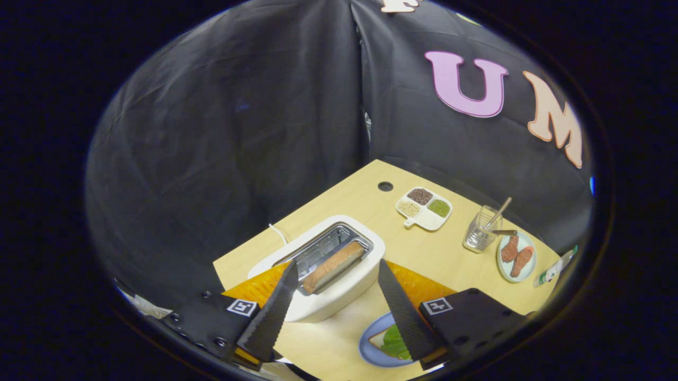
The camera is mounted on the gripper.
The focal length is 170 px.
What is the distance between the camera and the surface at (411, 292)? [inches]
3.4 in

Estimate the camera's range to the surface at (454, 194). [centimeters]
54.6 cm

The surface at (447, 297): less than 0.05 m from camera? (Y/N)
N

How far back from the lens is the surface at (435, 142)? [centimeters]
60.2 cm

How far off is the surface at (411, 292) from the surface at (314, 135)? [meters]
0.695 m

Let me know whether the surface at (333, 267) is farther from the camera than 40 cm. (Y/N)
N

